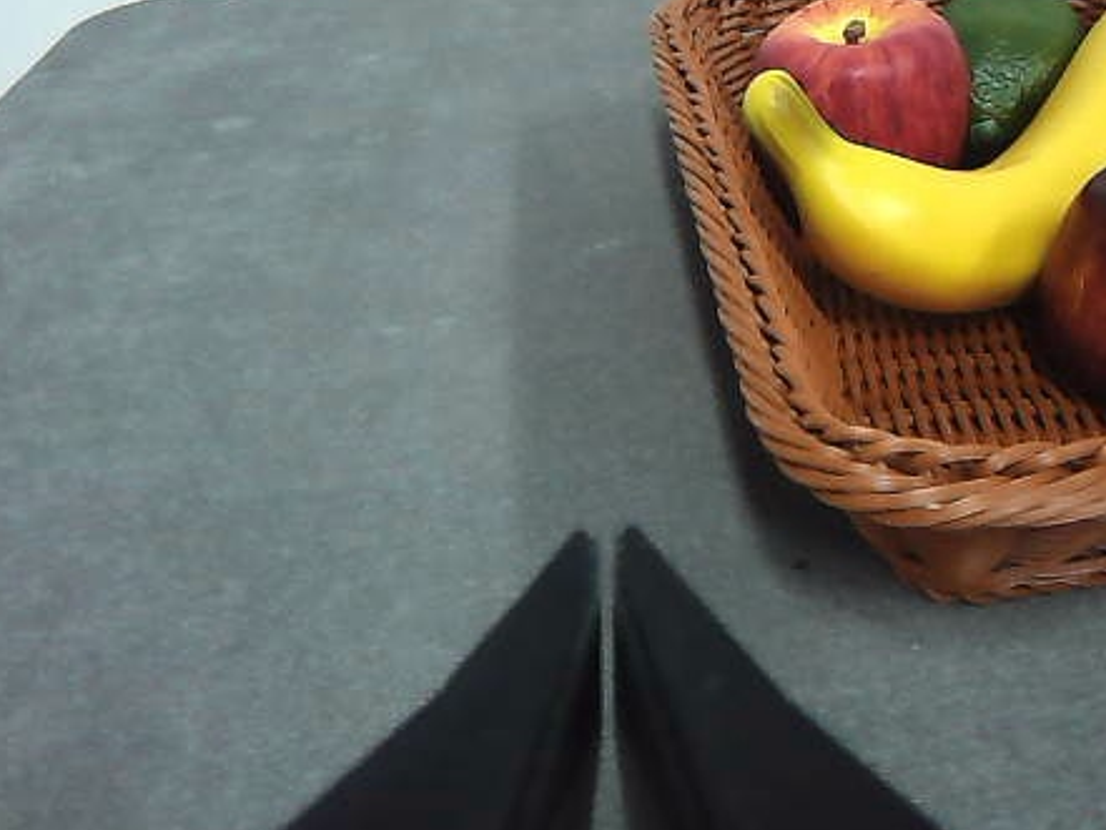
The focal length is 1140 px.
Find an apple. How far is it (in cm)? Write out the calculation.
Pixel: (881, 63)
Opposite edges: (769, 36), (969, 93)
Apparent size = √((969 - 769)² + (93 - 36)²) = 208 px
Physical size ≈ 6.3 cm
Distance from the camera = focal length · physical size / apparent size = 1140 · 6.3 / 208 = 34.5 cm
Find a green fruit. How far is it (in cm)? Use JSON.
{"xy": [1016, 26], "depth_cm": 38.2}
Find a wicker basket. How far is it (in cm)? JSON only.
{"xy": [999, 487], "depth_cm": 20.5}
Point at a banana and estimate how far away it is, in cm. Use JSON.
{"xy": [936, 239], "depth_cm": 29.8}
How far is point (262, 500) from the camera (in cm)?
30.9
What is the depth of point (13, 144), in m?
0.53
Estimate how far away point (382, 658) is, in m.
0.26
